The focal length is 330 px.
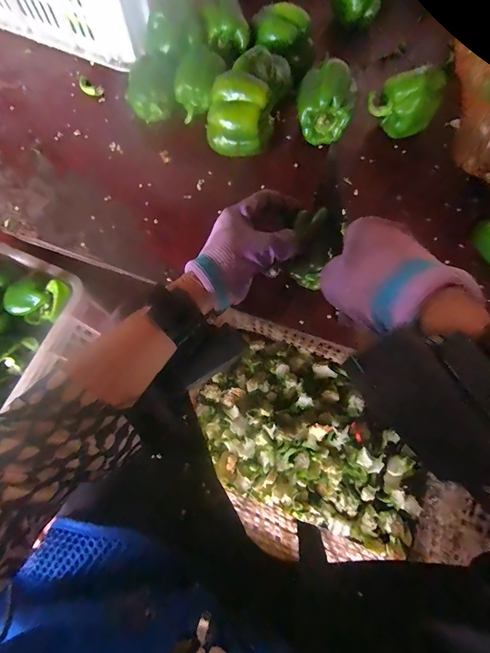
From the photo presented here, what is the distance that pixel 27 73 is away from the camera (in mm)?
531

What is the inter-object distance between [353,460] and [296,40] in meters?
0.700

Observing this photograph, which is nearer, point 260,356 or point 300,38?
point 300,38

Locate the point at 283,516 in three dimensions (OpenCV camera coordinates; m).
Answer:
(0.069, 0.343, 0.598)

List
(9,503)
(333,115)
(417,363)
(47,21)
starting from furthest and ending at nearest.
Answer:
(47,21)
(333,115)
(9,503)
(417,363)

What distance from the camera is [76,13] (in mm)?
480

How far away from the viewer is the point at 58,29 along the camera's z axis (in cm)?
52.3

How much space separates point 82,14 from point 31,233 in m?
0.350

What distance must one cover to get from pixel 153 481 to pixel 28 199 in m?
0.383

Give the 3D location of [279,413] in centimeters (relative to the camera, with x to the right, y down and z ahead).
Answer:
(6.7, 16.7, 63.4)

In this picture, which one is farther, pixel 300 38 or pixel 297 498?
pixel 297 498

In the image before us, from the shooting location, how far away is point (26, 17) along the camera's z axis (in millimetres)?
538

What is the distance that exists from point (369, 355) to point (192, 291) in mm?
155

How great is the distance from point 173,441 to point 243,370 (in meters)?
0.374

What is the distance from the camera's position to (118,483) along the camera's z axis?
0.323 metres

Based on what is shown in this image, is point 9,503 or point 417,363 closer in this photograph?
point 417,363

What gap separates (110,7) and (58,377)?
51.0cm

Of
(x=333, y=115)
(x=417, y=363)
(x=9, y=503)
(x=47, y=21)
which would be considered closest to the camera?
(x=417, y=363)

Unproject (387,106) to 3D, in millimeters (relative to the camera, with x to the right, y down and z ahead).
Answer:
(183, -282, 426)

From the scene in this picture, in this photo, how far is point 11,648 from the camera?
223 mm

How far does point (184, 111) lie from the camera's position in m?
0.444

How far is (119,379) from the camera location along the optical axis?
25.7cm

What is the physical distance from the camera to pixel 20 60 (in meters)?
0.544
